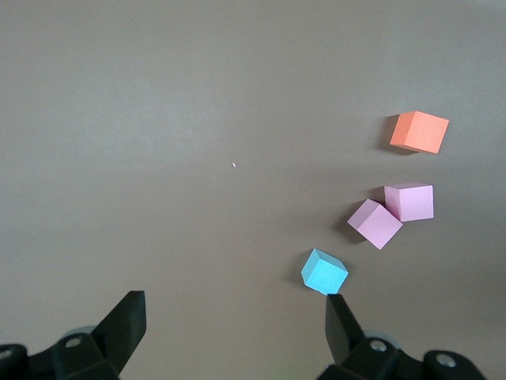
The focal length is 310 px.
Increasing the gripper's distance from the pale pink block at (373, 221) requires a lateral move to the left.
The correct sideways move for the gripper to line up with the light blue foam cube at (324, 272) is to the right.
